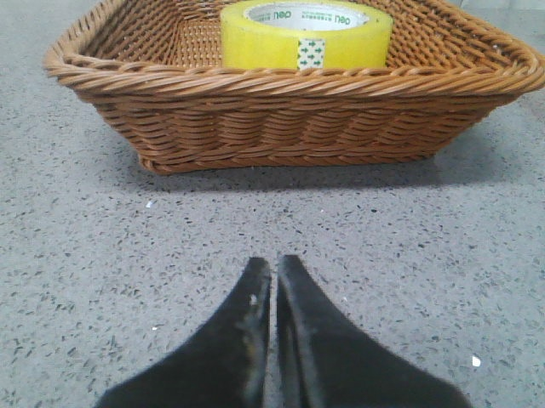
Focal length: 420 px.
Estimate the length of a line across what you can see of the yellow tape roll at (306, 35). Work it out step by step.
Actual span ≈ 10.5 cm
Opposite edges: (220, 35), (390, 35)
Span in pixels = 390 − 220 = 170 px
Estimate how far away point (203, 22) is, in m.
0.448
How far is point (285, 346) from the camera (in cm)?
9.6
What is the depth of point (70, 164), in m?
0.242
